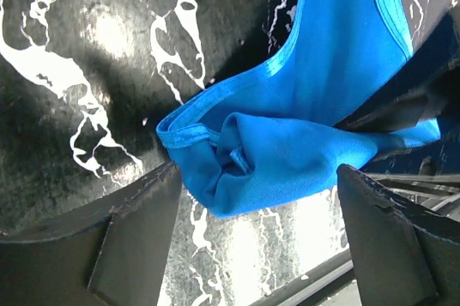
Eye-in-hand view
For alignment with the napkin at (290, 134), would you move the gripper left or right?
right

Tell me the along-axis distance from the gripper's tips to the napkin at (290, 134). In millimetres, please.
20

